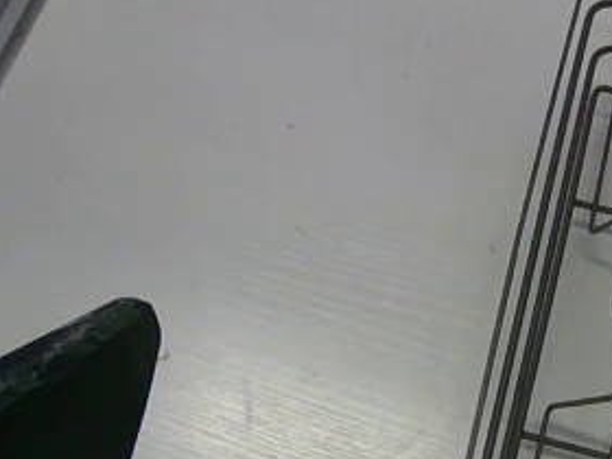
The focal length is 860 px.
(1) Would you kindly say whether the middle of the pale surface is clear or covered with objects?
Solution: Clear, apart from small specks
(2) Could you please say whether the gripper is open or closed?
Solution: I can't tell, because only one dark finger-like part is clearly in view.
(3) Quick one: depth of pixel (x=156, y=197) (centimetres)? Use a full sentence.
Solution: Judging by eye, pixel (x=156, y=197) is 42.9 cm from the camera.
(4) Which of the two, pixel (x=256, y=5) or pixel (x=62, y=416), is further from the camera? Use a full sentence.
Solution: Of pixel (x=256, y=5) and pixel (x=62, y=416), the one with the larger depth is pixel (x=256, y=5).
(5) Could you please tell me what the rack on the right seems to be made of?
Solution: Metal wire
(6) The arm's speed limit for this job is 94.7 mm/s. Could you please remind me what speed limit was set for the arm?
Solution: 94.7 mm/s
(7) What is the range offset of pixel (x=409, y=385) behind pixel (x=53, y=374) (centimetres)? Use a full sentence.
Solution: Subtracting the depth of pixel (x=53, y=374) from that of pixel (x=409, y=385) gives 26.4 cm.
